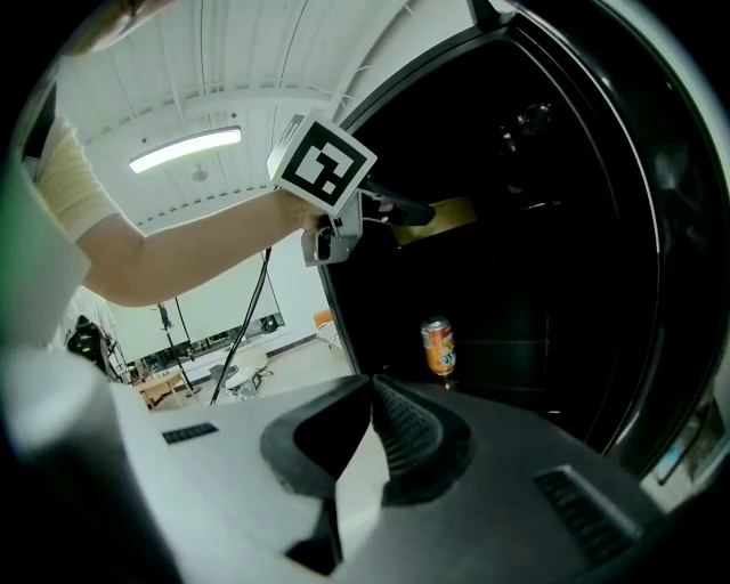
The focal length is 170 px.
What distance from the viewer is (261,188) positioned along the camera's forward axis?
2.503 meters

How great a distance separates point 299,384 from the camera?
1517mm

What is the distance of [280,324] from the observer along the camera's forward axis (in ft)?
8.777

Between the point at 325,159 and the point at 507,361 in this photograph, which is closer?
the point at 325,159

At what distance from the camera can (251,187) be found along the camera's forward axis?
2.365 m

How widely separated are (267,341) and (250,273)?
1.146 meters

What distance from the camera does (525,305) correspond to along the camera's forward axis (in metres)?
0.309

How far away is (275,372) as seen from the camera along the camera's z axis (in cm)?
188.4

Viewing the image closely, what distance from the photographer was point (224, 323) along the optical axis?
2.277 meters

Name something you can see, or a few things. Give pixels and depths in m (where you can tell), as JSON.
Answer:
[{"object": "yellowish container", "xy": [447, 213], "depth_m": 0.235}, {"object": "fridge", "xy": [570, 264]}]

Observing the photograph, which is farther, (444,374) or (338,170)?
(444,374)

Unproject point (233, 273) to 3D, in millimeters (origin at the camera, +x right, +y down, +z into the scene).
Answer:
(-2229, -300, 2365)

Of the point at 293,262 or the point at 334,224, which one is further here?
the point at 293,262

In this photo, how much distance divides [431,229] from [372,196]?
0.407ft

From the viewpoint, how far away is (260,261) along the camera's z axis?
8.435 ft

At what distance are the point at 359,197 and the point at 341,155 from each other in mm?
44

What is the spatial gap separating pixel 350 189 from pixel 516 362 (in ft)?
1.667

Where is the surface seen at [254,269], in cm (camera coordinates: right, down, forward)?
(-190.7, -36.1, 252.6)
